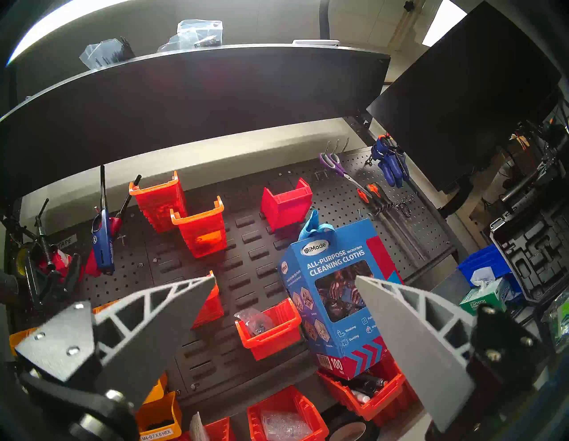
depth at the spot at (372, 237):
422 mm
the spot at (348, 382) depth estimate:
353 mm
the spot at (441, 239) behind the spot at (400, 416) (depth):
369 mm
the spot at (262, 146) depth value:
926 mm
